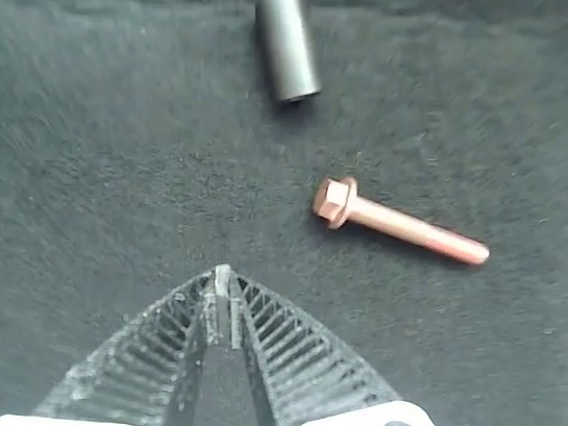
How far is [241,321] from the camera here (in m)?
0.113

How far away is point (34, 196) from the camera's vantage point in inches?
7.14

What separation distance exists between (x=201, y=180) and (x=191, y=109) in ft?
0.091

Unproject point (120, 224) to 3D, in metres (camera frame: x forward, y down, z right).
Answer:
(0.186, 0.005, -0.065)

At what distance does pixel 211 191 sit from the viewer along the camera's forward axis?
189 millimetres

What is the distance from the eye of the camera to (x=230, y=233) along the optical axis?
192 mm

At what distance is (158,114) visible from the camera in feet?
0.602

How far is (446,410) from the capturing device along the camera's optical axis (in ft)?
0.688

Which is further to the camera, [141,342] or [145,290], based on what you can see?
[145,290]

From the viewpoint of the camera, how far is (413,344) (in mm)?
205

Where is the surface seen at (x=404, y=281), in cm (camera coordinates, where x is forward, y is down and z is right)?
(20.2, 2.9, 5.1)

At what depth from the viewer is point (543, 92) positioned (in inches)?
7.75

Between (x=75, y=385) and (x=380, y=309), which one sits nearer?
(x=75, y=385)

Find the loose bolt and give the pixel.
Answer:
(397,223)

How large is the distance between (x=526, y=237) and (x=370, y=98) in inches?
3.55

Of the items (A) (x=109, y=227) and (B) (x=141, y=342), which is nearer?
(B) (x=141, y=342)

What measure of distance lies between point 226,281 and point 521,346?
0.154 meters

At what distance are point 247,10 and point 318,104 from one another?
0.045m

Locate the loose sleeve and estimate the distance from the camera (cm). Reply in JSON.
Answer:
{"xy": [289, 45], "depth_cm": 17.5}
